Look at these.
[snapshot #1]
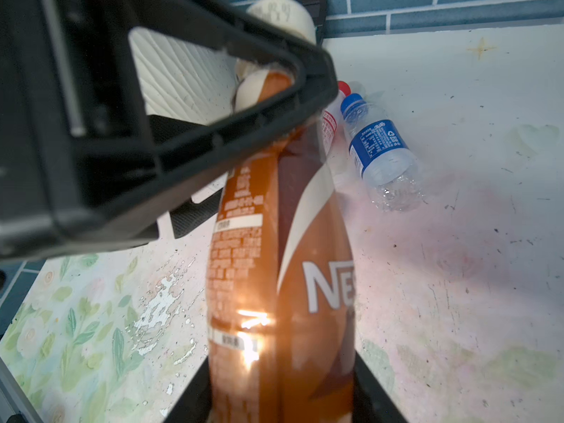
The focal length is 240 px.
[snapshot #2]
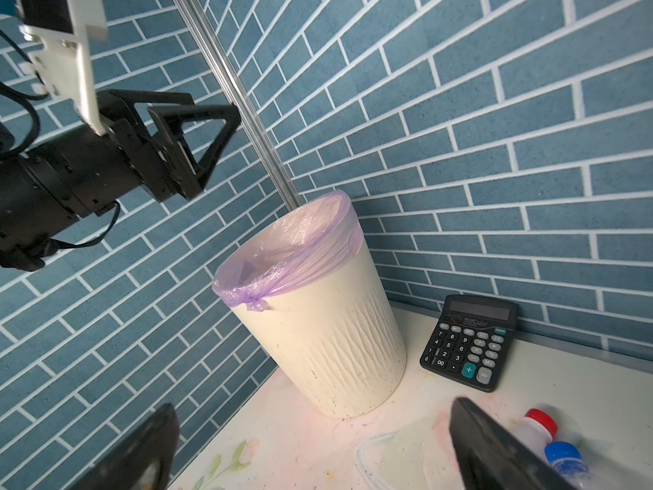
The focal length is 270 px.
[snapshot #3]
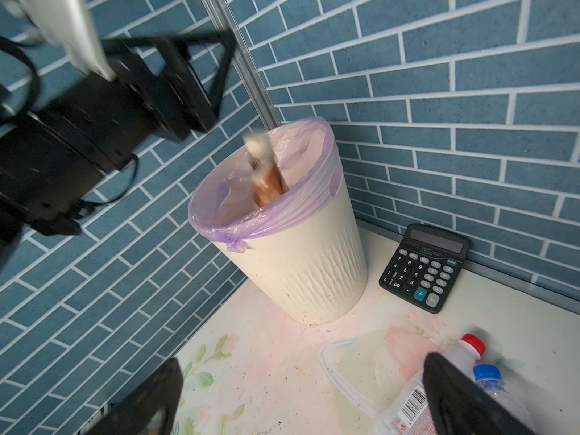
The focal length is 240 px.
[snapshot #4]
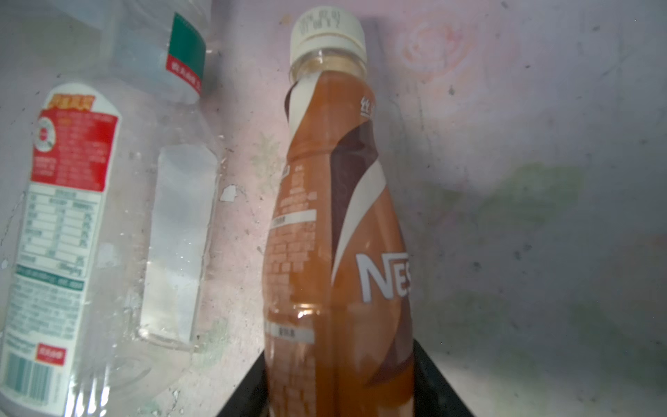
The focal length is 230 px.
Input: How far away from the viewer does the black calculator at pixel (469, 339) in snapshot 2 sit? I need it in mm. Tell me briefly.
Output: 472 mm or so.
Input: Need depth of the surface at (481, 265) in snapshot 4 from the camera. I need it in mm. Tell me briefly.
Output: Around 121 mm.
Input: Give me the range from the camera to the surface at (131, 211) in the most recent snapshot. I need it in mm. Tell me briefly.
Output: 95 mm or so.
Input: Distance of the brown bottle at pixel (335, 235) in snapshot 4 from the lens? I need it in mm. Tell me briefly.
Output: Around 68 mm.
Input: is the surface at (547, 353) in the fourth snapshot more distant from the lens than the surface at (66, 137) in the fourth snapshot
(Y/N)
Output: Y.
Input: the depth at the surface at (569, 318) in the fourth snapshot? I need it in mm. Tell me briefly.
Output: Somewhere near 113 mm.
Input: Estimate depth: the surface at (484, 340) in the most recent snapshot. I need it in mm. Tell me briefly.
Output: That's 119 mm.
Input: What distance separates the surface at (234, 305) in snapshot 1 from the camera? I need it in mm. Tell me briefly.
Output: Looks like 64 mm.
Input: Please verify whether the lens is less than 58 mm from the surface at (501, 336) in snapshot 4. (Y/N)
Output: N.
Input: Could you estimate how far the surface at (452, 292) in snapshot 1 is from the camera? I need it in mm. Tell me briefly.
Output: 236 mm.
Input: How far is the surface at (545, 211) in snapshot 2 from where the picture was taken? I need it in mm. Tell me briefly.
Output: Depth: 365 mm.
